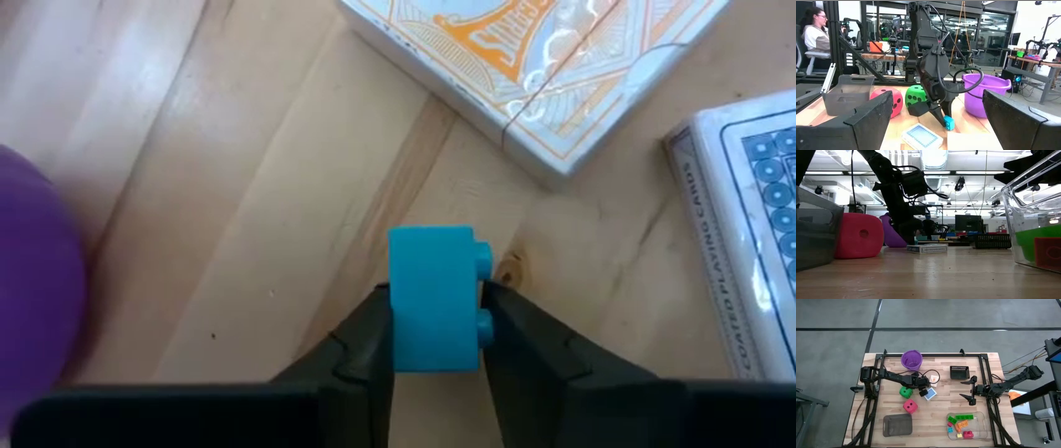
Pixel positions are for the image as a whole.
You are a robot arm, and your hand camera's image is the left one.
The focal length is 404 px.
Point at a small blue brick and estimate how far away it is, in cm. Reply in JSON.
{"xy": [434, 296], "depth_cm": 8.8}
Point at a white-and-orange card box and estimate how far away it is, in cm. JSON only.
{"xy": [535, 62], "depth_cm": 10.3}
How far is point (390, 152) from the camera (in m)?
0.129
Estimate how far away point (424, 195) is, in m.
0.125
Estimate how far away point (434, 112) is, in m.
0.128
